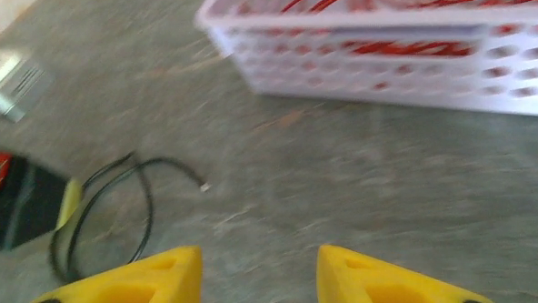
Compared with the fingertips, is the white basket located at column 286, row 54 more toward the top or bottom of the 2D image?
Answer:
The white basket located at column 286, row 54 is closer to the top edge than the fingertips.
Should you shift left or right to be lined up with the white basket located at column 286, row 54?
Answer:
It's right for the white basket located at column 286, row 54.
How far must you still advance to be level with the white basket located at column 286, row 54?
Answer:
That'd be 6.1 inches.
